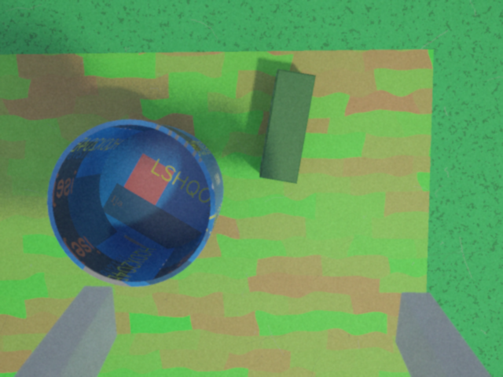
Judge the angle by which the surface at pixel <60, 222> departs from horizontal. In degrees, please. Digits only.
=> 90
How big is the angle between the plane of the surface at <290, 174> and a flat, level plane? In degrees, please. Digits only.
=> 0
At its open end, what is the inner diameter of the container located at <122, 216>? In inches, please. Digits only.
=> 3
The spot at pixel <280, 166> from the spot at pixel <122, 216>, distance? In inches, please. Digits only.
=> 4
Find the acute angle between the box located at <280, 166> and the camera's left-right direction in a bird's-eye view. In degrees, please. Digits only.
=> 81
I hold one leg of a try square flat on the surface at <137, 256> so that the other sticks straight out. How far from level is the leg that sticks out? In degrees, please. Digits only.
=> 1
